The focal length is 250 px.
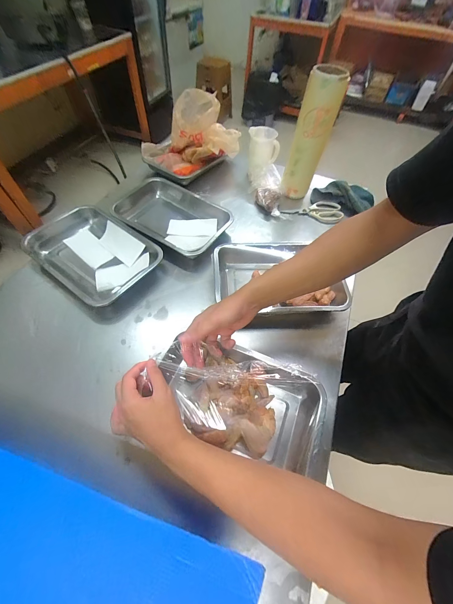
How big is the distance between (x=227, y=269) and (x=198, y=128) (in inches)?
19.60

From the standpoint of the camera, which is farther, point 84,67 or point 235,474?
point 84,67

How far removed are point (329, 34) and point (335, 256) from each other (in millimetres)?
2570

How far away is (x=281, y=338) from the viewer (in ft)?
1.87

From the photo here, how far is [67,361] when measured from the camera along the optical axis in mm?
494

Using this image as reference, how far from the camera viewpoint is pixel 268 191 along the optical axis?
0.78 meters

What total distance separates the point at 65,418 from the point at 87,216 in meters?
0.52

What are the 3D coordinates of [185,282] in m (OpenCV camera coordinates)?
(-0.104, -0.051, 0.629)

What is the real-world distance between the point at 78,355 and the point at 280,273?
433mm

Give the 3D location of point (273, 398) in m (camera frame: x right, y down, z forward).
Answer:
(0.090, 0.185, 0.473)

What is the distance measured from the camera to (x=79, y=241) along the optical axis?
2.201ft

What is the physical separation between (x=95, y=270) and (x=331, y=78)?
714 millimetres

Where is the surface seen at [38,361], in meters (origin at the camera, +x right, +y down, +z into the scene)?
(-0.370, 0.117, 0.485)

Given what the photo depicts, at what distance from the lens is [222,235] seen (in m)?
0.66

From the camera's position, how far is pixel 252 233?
0.74m

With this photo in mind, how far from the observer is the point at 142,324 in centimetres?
55.4

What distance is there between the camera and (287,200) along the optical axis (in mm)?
835

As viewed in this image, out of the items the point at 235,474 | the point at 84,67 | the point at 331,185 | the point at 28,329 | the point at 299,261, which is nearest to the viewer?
the point at 235,474

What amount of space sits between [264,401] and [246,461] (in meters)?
0.18

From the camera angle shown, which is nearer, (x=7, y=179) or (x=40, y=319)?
(x=40, y=319)

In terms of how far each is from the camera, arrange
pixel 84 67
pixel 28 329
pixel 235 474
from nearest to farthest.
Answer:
1. pixel 235 474
2. pixel 28 329
3. pixel 84 67

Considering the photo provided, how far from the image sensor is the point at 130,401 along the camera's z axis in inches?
13.31

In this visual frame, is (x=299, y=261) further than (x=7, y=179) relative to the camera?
No
